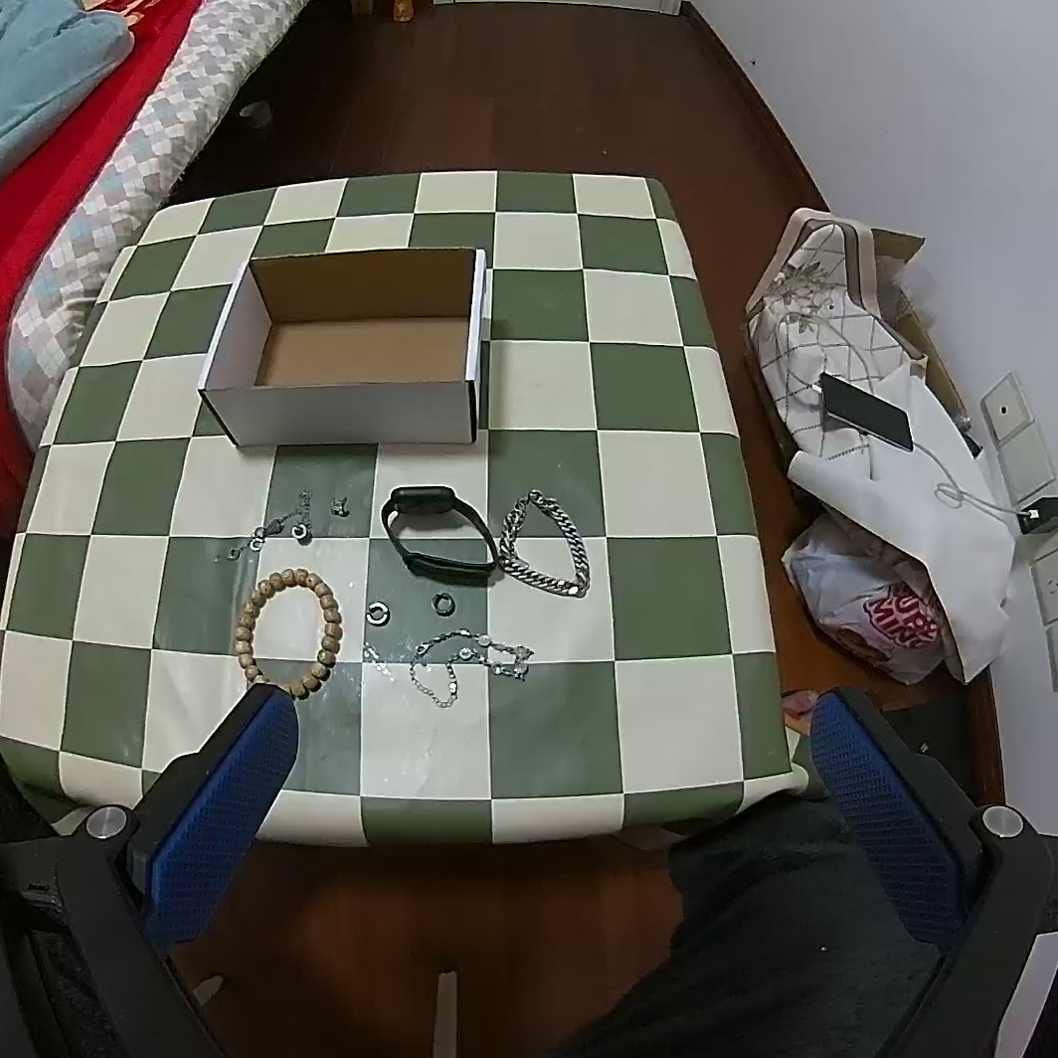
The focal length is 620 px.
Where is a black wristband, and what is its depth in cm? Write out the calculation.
Position in the image: (418, 499)
Opposite edges: (438, 486), (438, 576)
Size in the image = 576 − 486 = 90 px
Real size ≈ 5.1 cm
Depth = focal length × real size / size in the image = 620 × 5.1 / 90 = 35.1 cm
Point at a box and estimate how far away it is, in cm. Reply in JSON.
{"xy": [346, 347], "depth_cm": 41.6}
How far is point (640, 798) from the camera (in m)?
0.312
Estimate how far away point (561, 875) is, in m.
0.645
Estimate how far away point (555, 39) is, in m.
1.493
